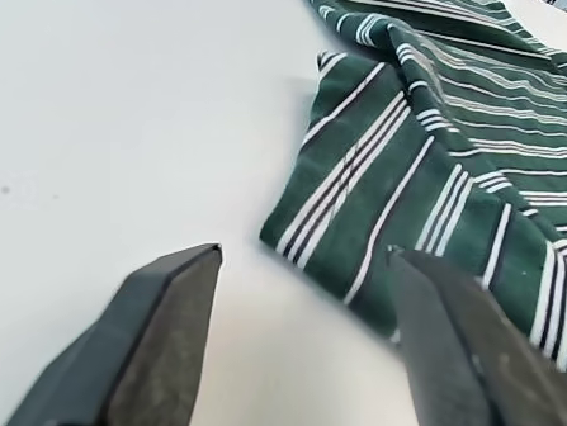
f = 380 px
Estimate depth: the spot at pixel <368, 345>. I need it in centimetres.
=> The range from the camera to the spot at pixel <368, 345> is 12.1 centimetres.
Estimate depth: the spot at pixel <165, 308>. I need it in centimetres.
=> The range from the camera to the spot at pixel <165, 308> is 6.8 centimetres.
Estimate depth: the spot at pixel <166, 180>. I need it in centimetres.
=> The range from the camera to the spot at pixel <166, 180> is 12.9 centimetres.
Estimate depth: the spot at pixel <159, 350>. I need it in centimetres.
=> The range from the camera to the spot at pixel <159, 350> is 6.5 centimetres.
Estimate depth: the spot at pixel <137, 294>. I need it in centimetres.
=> The range from the camera to the spot at pixel <137, 294> is 6.8 centimetres.
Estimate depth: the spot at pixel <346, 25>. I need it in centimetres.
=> The range from the camera to the spot at pixel <346, 25> is 23.0 centimetres.
